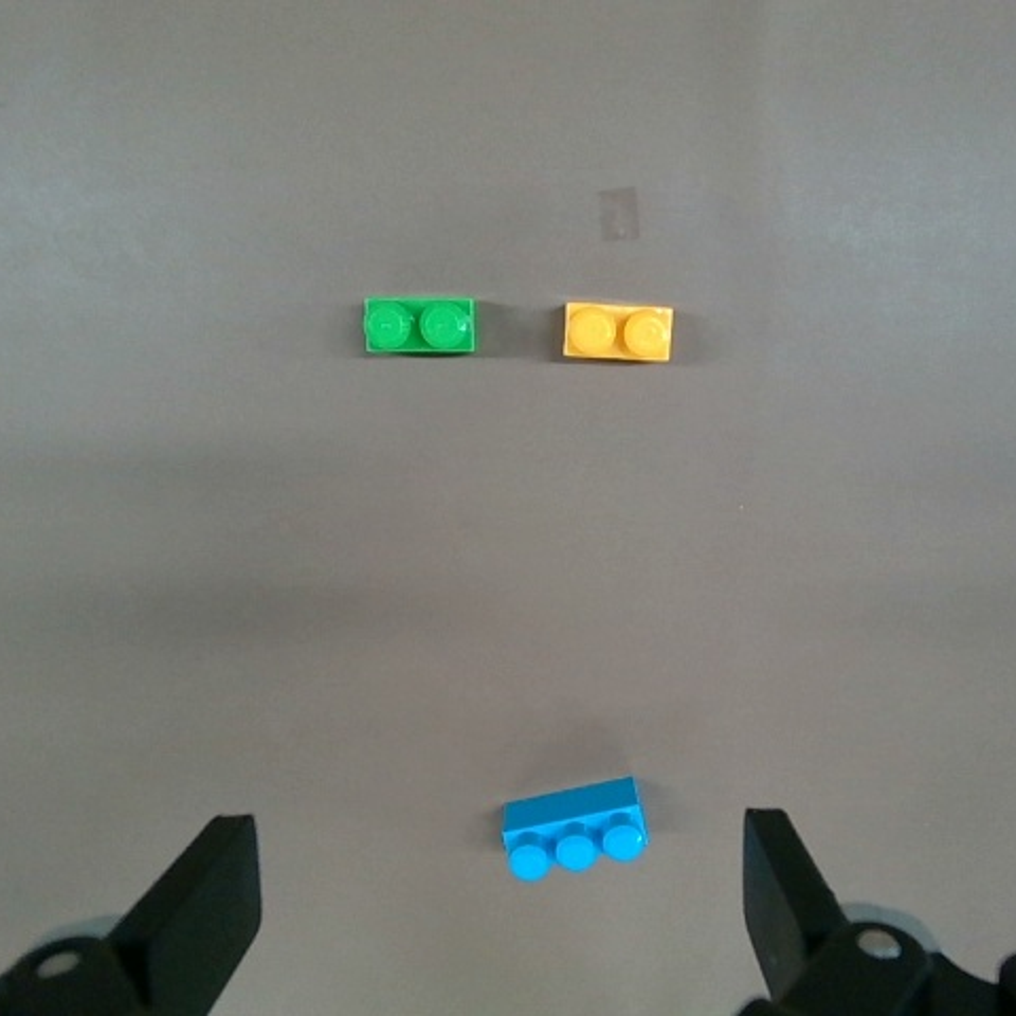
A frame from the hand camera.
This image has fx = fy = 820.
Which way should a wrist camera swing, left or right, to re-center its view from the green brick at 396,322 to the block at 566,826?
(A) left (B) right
(B)
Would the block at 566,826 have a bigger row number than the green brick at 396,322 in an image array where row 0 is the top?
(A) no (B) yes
(B)
